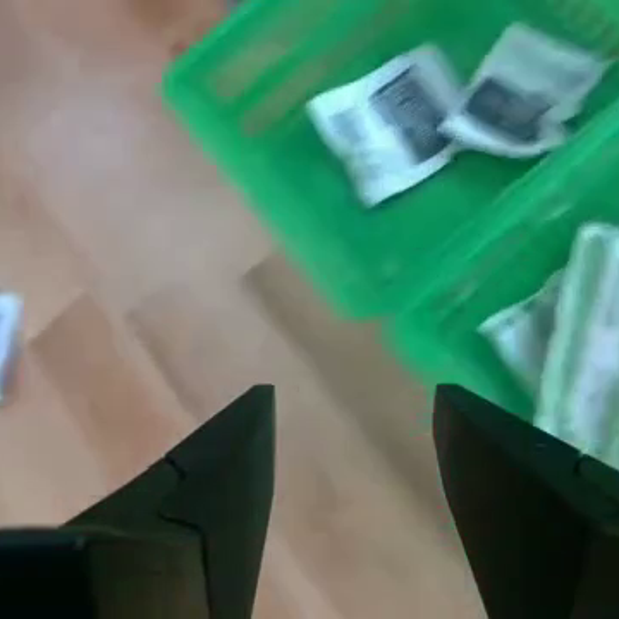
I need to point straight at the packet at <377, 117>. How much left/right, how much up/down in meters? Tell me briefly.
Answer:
0.017 m right and 0.049 m up.
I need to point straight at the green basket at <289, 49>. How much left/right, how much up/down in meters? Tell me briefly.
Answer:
0.018 m left and 0.075 m up.
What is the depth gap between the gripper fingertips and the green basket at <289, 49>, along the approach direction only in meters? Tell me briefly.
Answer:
About 0.138 m, forward only.
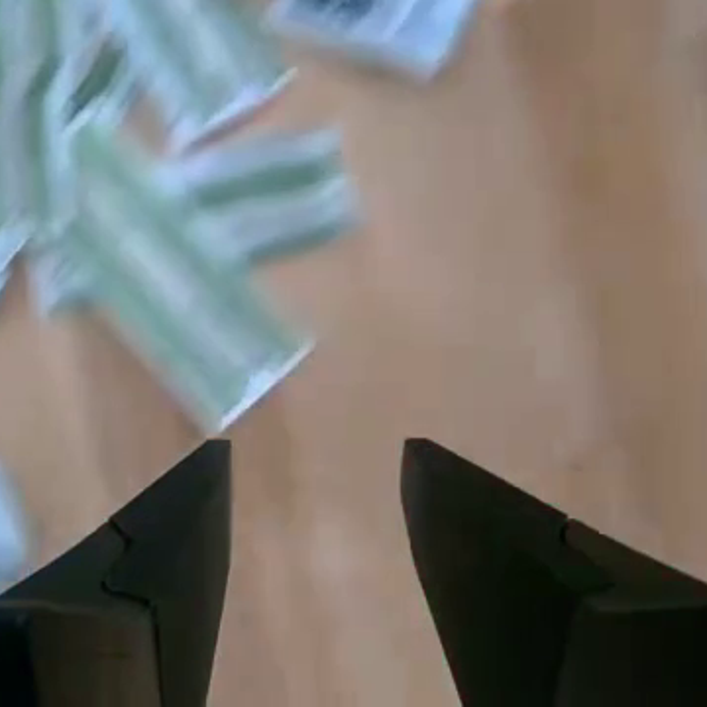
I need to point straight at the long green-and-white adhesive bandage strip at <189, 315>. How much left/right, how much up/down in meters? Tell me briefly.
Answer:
0.031 m left and 0.005 m up.
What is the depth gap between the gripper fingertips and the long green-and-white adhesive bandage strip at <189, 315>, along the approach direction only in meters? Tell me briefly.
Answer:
About 0.070 m, forward only.
